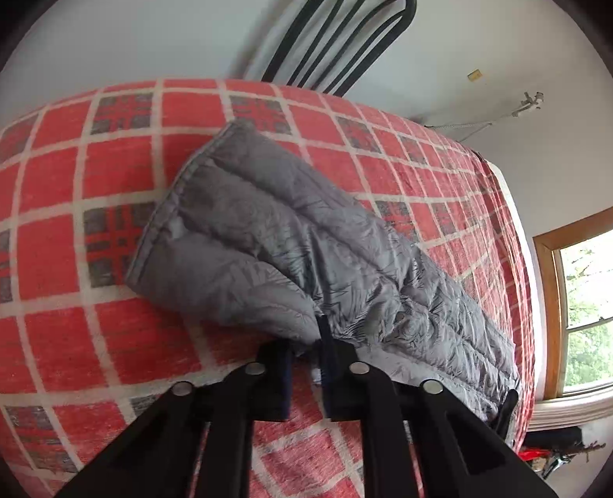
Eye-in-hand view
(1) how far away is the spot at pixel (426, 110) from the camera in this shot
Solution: about 110.9 cm
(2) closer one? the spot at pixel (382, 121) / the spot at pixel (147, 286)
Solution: the spot at pixel (147, 286)
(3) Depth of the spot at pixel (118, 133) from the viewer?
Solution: about 9.8 cm
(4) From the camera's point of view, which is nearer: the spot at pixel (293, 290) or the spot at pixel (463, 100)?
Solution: the spot at pixel (293, 290)
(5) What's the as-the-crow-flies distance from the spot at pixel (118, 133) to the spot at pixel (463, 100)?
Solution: about 160.7 cm
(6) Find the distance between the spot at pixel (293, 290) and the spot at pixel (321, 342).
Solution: about 2.7 cm
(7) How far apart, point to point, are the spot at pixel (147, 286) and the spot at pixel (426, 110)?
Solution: about 153.0 cm
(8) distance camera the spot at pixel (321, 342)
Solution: about 9.5 cm
